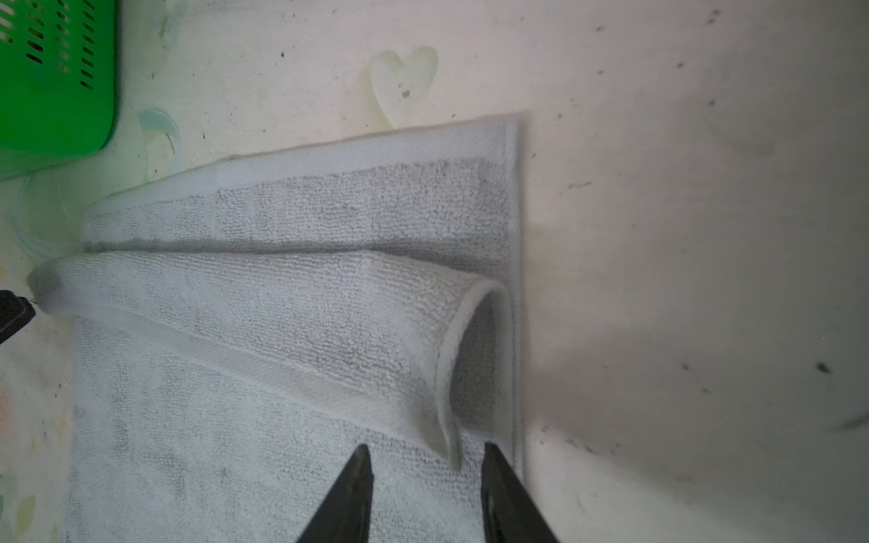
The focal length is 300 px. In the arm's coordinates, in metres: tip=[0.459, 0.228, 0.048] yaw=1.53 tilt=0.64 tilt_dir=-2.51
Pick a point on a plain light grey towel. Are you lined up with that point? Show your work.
Plain light grey towel: pixel (294, 304)
Where the gripper would land if it went straight down: (447, 431)
Gap right in the picture ≈ -0.075 m
Gap up in the picture ≈ 0.044 m
Picture right, in the arm's axes = (cos(yaw), sin(yaw)) = (cos(1.53), sin(1.53)) = (0.041, 0.999)
Picture up, in the arm's axes = (-sin(yaw), cos(yaw)) = (-0.999, 0.041)
Move = gap right × picture right + gap up × picture up = -0.075 × (0.041, 0.999) + 0.044 × (-0.999, 0.041) = (-0.047, -0.073) m
Target = tip + move = (0.459, 0.228) + (-0.047, -0.073) = (0.412, 0.155) m
Length of the move = √((-0.047)² + (-0.073)²) = 0.087 m
Lined up (within 0.02 m)? 0.087 ≥ 0.02, so no
